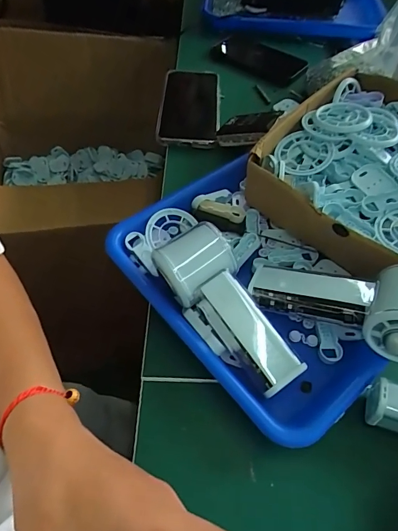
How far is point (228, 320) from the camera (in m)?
0.30
